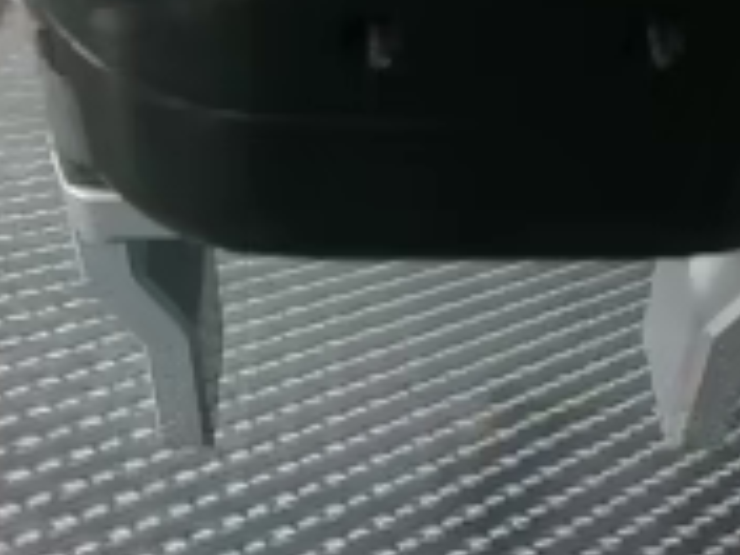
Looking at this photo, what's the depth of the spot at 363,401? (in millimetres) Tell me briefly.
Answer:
Roughly 568 millimeters from the viewpoint.
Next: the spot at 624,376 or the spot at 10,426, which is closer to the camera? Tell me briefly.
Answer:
The spot at 10,426 is in front.
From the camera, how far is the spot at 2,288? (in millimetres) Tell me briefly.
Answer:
About 560 millimeters from the camera.
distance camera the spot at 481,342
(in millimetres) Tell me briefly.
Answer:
The camera is 642 millimeters from the spot at 481,342.
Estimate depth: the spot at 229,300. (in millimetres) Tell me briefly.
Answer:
I'd estimate 606 millimeters.
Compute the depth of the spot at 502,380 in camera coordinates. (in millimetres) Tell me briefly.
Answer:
It's 617 millimeters away.
